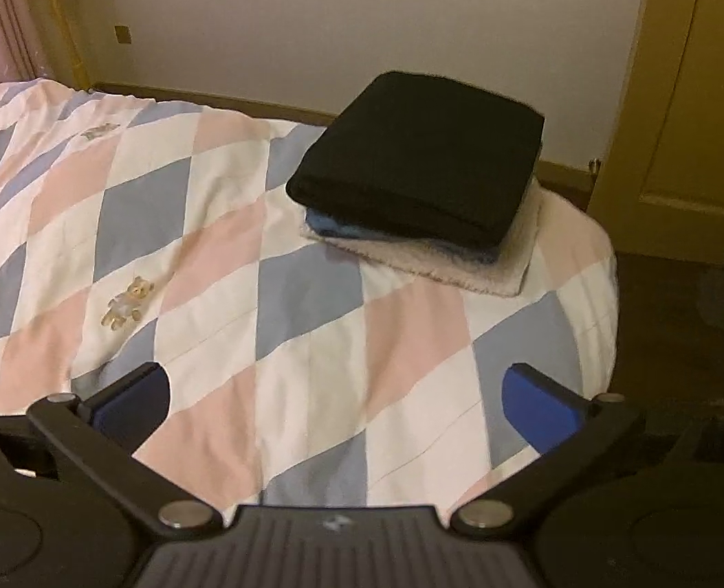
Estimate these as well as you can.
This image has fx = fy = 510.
**Distance of the spot at x=376, y=187 from the lens?
(A) 51 cm
(B) 107 cm**
A

**What's the z-distance of the bed near x=224, y=244 from the camera?
(A) 95 cm
(B) 64 cm**
B

**Is distance camera to the spot at x=225, y=176 smaller than 40 cm?
(A) Yes
(B) No**
B

**Okay, how far behind the spot at x=381, y=575 does the quilt near x=72, y=252 sit?
(A) 55 cm
(B) 37 cm**
A

**Next: depth of the spot at x=713, y=189 minus depth of the spot at x=582, y=232.
(A) 29 cm
(B) 51 cm**
B

**the depth at the black folded garment near x=415, y=165?
(A) 53 cm
(B) 78 cm**
A

